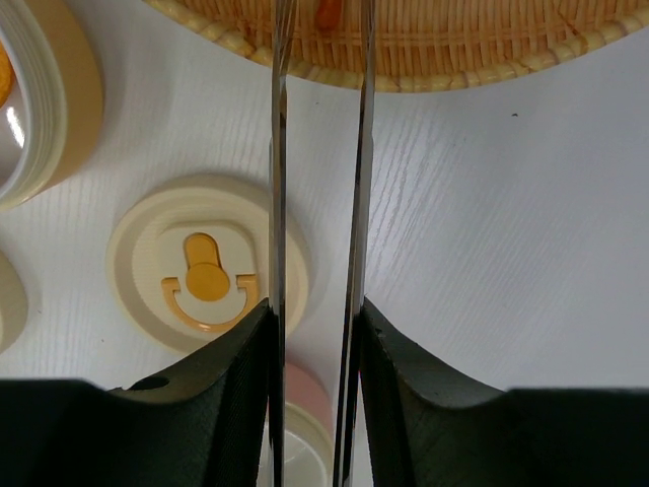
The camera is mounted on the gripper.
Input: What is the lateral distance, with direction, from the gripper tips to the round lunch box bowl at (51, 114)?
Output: left by 10.7 cm
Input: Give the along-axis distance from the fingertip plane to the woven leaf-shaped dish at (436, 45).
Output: 10.3 cm
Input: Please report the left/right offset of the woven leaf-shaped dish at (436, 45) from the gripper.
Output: right by 5.5 cm
